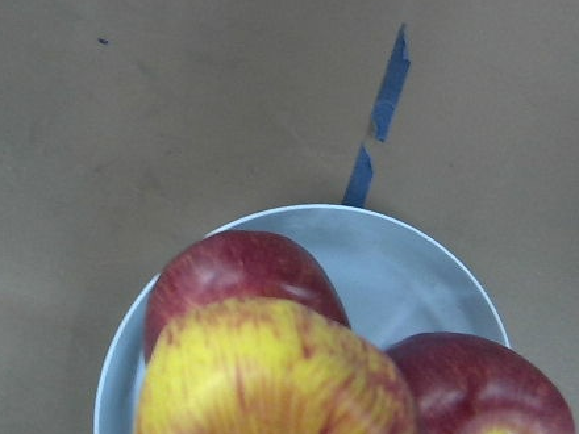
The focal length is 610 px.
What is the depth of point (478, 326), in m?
0.27
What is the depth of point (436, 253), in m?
0.27
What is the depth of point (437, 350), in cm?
23.1
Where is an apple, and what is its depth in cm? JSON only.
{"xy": [278, 426], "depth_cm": 11.2}
